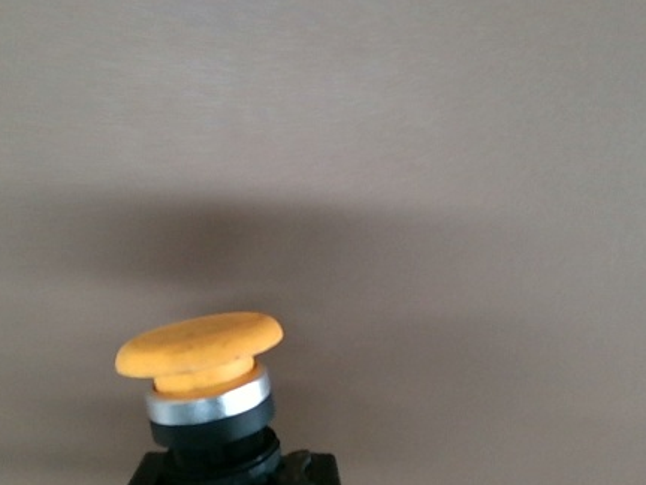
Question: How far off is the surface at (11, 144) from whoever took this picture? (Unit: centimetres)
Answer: Around 20.3 centimetres.

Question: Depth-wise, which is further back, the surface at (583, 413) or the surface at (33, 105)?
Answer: The surface at (583, 413).

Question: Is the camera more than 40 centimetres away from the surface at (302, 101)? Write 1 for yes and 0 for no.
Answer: 0

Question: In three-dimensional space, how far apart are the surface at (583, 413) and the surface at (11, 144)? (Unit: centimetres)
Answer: Around 24.9 centimetres.

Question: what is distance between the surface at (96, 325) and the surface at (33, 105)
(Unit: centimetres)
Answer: Around 8.3 centimetres.

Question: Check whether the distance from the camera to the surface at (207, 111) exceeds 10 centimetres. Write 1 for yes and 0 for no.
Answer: 1

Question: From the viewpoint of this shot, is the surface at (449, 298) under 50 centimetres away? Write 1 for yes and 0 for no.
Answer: 1

